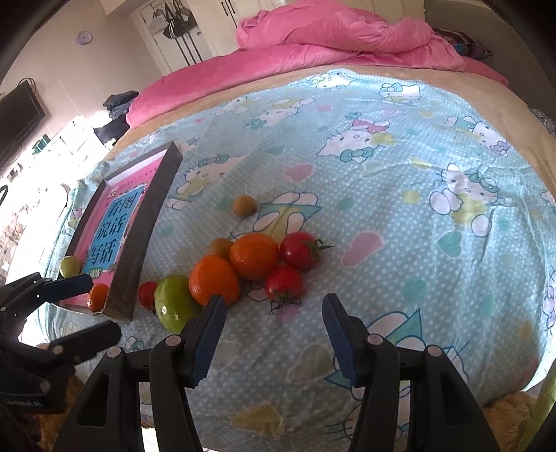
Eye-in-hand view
In this picture, how far from the camera is the tray at (146, 223)? Roughly is fine.
0.24 metres
How far does the camera sit from the cherry tomato at (284, 283)? Roughly is fine.
0.15 metres
Which is the more faraway one, the surface at (259, 354) or the cartoon-print sheet at (400, 195)?
the cartoon-print sheet at (400, 195)
